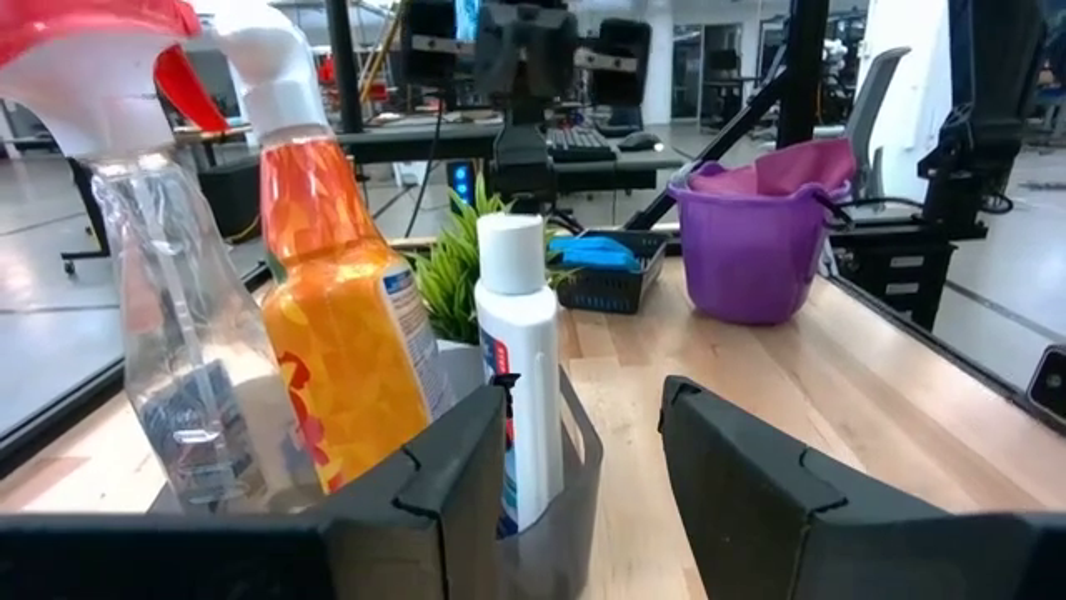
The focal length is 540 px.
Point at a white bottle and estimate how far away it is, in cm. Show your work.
Pixel: (518, 360)
Edges: (508, 216), (539, 518)
Size in the image = √((539 - 508)² + (518 - 216)²) = 304 px
True size ≈ 13.0 cm
Distance = focal length · true size / size in the image = 540 · 13.0 / 304 = 23.1 cm
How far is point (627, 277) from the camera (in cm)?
54.7
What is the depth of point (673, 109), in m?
4.322
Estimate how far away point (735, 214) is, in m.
0.473
